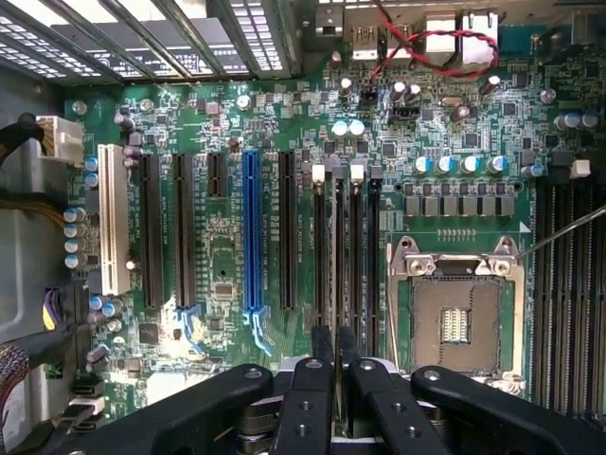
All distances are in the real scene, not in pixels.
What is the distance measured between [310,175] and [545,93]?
5.42 inches

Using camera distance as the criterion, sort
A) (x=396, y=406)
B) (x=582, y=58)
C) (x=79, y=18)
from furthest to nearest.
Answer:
(x=582, y=58) → (x=79, y=18) → (x=396, y=406)

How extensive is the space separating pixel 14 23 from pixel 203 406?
168 millimetres

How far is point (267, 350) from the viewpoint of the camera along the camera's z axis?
20.6cm

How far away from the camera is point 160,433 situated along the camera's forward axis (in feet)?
0.25

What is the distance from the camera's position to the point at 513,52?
20.1 cm

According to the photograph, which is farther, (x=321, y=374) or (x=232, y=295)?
(x=232, y=295)

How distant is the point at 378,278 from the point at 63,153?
0.19 meters

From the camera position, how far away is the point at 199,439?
0.09 meters

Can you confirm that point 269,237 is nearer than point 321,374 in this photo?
No

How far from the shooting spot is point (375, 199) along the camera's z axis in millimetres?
207

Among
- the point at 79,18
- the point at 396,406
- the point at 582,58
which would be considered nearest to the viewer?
the point at 396,406

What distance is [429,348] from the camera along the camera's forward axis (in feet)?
0.70

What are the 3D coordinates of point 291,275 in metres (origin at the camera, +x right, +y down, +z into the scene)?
(-0.006, 0.024, 0.211)

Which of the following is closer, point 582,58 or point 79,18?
point 79,18

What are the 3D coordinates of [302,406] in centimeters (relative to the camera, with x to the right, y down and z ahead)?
(0.0, 4.1, 8.8)

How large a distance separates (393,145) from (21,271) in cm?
21.5

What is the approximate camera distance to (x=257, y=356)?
0.727 feet

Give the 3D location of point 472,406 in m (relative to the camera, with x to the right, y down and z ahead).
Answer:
(0.041, 0.042, 0.089)

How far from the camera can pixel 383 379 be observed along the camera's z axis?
103 millimetres

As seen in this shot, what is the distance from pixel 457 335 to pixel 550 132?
12.5cm

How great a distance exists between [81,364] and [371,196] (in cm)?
19.7

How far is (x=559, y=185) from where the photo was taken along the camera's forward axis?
19.7 cm
